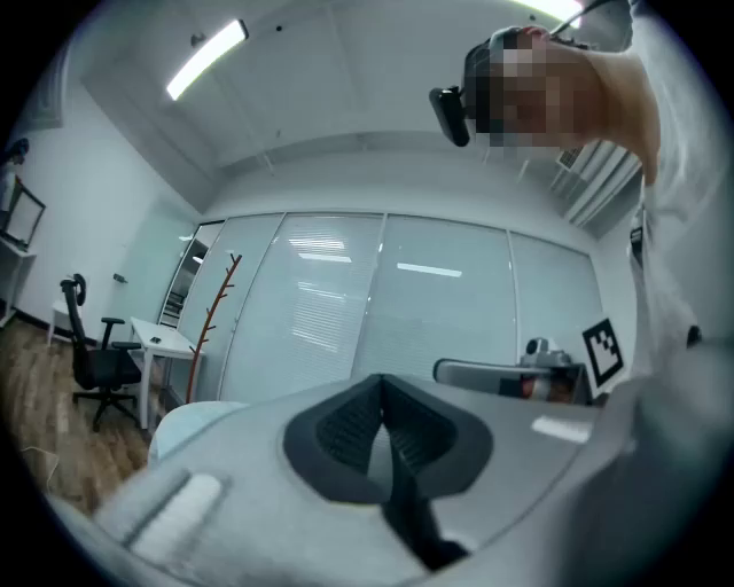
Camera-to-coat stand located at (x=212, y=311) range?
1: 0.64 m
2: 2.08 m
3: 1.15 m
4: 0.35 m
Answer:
3
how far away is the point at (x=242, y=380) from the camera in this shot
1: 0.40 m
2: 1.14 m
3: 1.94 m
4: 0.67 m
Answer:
2
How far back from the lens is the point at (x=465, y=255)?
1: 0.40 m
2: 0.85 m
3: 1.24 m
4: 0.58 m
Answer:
3
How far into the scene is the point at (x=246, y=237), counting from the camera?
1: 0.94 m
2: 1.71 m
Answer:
2
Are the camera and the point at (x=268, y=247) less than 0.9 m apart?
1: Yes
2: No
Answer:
2
